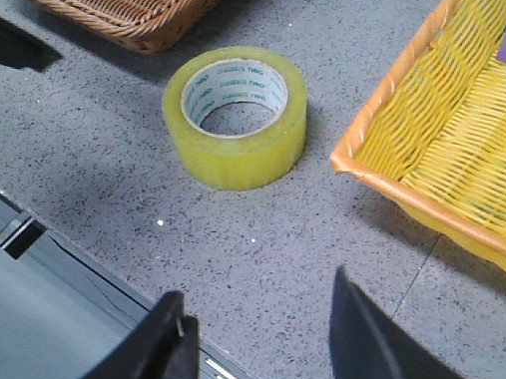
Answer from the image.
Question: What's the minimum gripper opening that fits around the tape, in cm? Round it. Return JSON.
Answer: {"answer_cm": 10}

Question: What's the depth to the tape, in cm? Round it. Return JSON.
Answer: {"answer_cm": 41}

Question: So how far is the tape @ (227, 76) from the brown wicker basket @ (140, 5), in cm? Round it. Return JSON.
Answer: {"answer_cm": 15}

